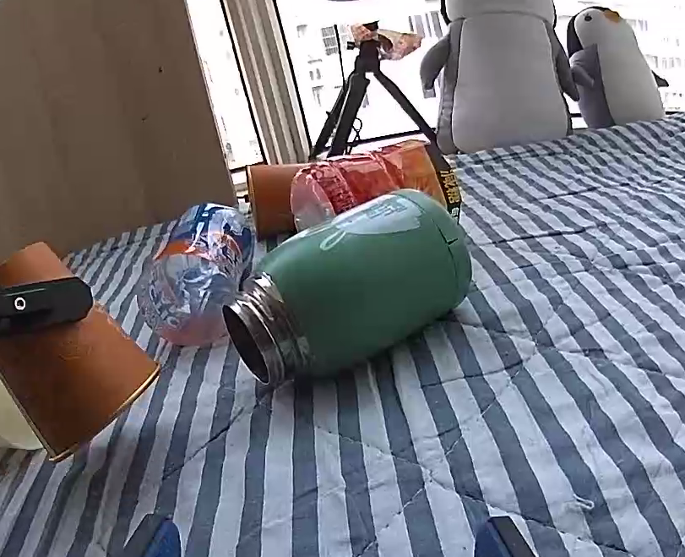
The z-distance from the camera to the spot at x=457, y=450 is 19.6 centimeters.
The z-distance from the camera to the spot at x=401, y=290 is 25.3 centimeters.
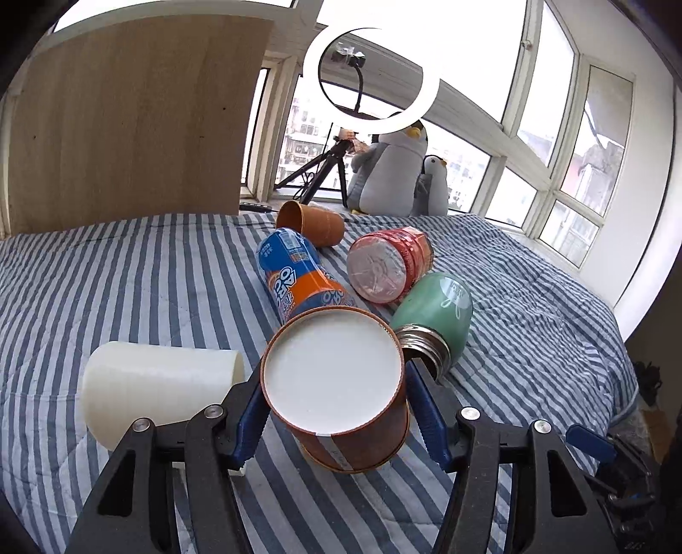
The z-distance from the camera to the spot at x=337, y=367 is 8.9 centimeters.
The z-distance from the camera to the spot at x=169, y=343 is 18.7 centimeters.
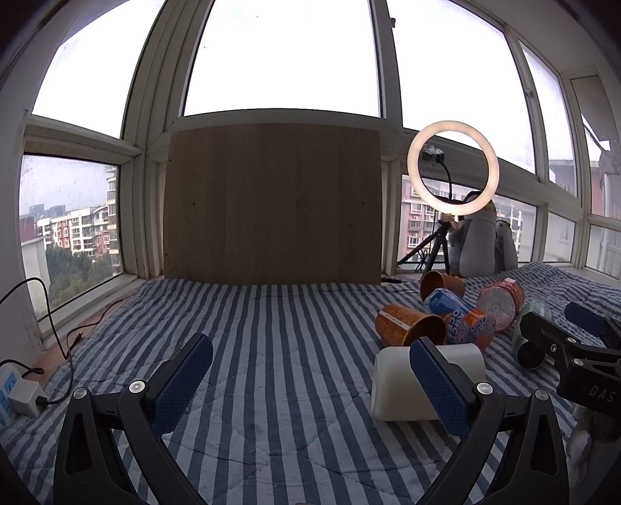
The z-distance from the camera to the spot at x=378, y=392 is 16.8 centimeters.
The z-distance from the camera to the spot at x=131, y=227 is 50.8 centimeters.
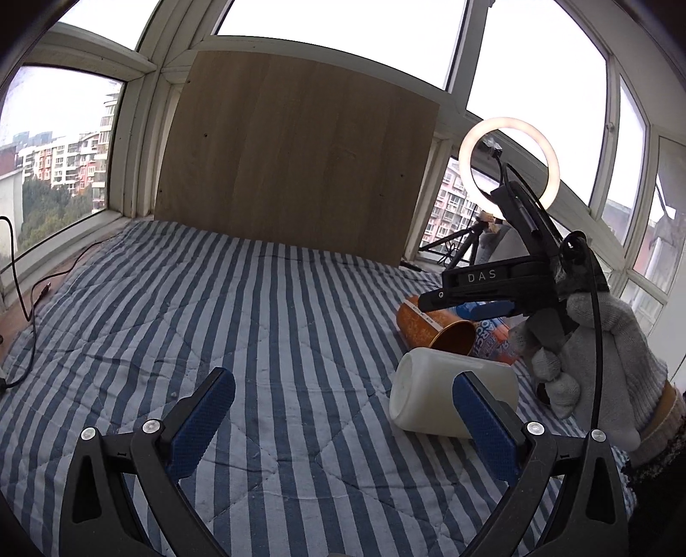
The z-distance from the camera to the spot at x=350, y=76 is 39.9 centimeters.
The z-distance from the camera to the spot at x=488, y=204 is 53.4 centimeters.
